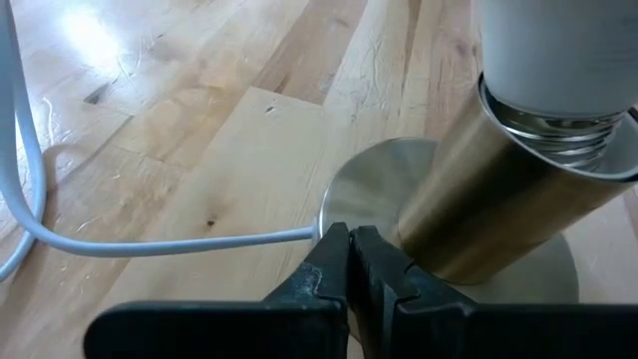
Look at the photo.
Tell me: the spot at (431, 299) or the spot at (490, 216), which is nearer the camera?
spot at (431, 299)

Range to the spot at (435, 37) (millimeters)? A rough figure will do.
246

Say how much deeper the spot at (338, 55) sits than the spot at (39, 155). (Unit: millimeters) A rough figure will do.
74

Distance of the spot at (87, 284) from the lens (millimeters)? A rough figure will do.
113

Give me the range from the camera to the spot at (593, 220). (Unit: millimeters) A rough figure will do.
156

